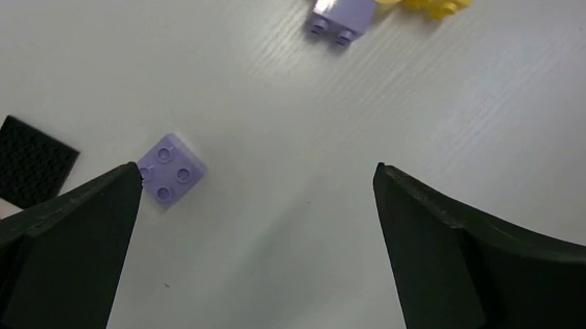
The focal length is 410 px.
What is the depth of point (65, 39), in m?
0.25
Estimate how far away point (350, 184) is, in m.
0.26
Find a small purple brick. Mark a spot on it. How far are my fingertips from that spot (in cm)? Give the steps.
Where the fingertips would meet: pixel (255, 176), depth ≈ 14.9 cm
Small purple brick: pixel (171, 169), depth ≈ 23.2 cm
Forward = object depth - fingertip depth = 23.2 - 14.9 = 8.3 cm
Right of the fingertips ≈ -5.2 cm
Down from the fingertips ≈ 0.6 cm
Distance = √(forward² + right² + down²) = √(8.3² + (-5.2)² + 0.6²) = 9.8 cm
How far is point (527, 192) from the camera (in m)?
0.26
